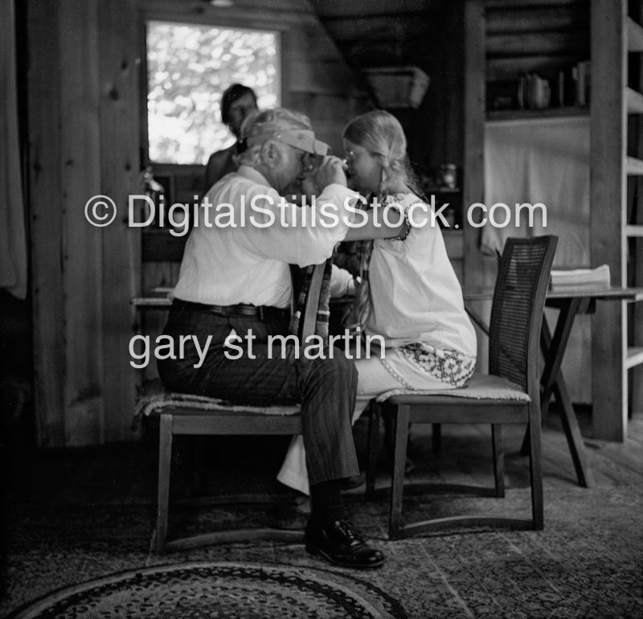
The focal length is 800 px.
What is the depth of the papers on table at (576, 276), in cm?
333.4
